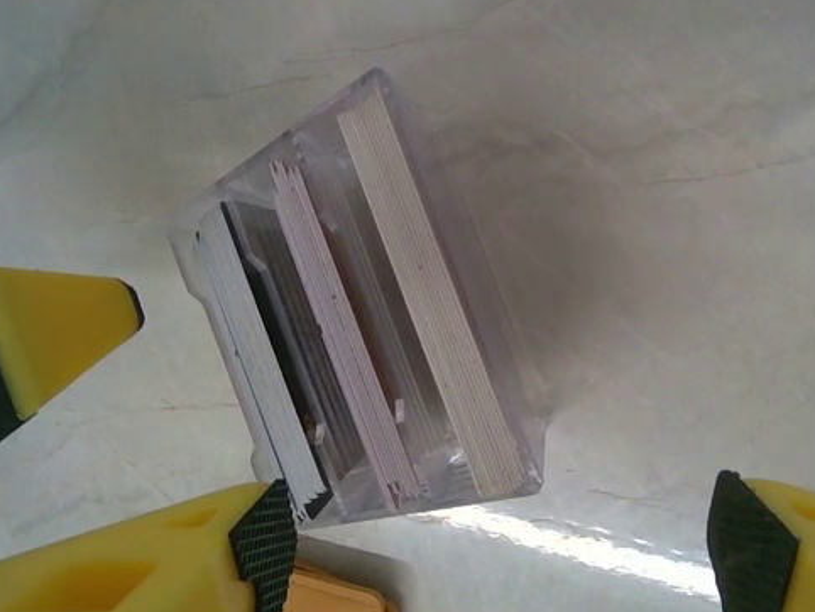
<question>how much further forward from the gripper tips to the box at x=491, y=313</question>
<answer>It's 11.7 centimetres.</answer>
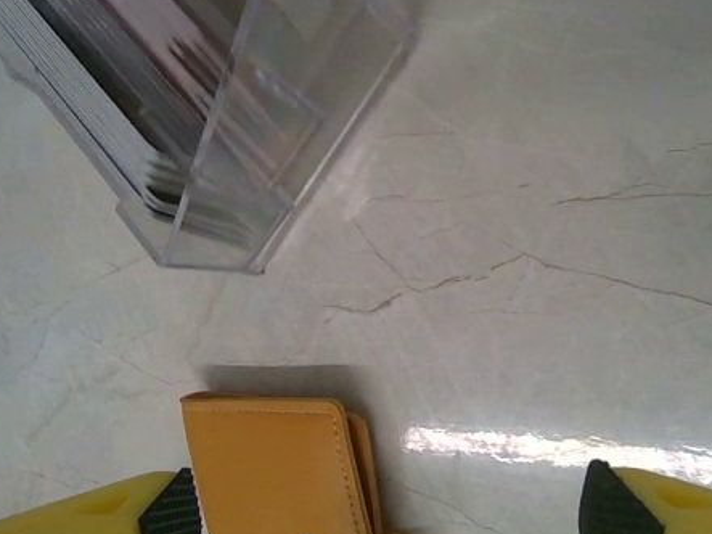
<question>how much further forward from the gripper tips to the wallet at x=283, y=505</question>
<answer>It's 8.4 centimetres.</answer>
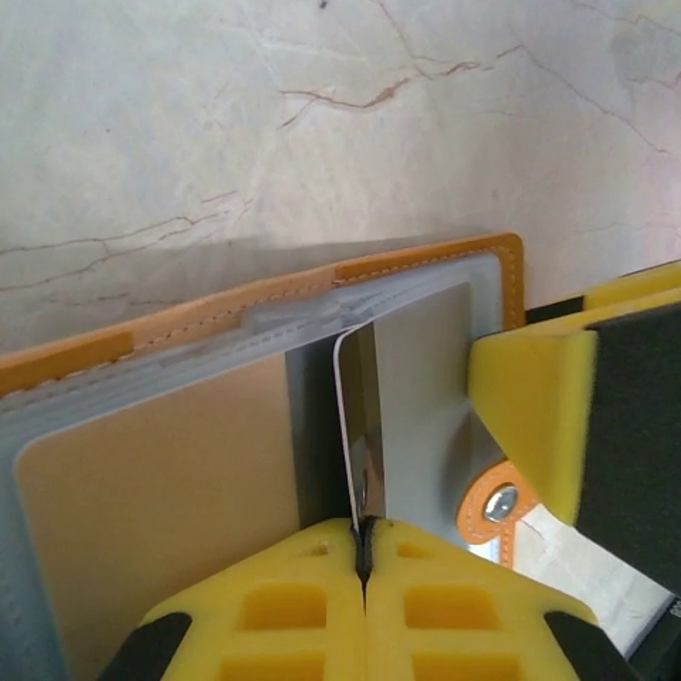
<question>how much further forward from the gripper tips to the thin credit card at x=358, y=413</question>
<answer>It's 1.7 centimetres.</answer>
